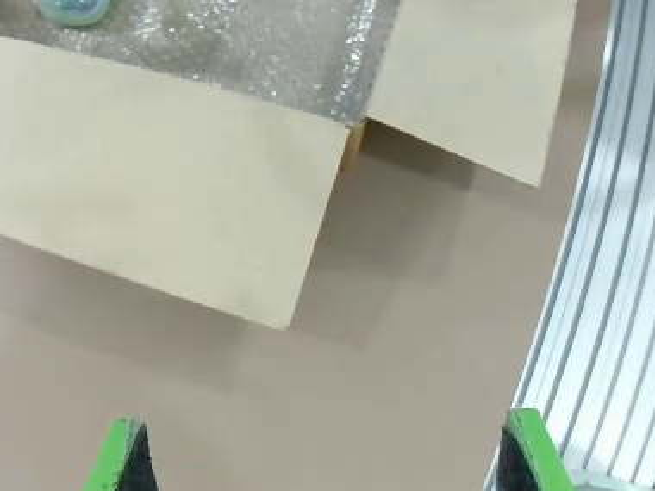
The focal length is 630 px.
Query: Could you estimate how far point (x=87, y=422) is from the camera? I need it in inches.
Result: Depth: 17.0 in.
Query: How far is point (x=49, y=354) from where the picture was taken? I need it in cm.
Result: Its depth is about 43.8 cm.
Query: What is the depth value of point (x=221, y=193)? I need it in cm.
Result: Somewhere near 37.0 cm.
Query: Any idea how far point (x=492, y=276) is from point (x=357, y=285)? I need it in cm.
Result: 10.0 cm
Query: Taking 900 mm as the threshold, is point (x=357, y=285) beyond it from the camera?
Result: nope
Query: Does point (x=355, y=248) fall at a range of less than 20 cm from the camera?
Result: nope
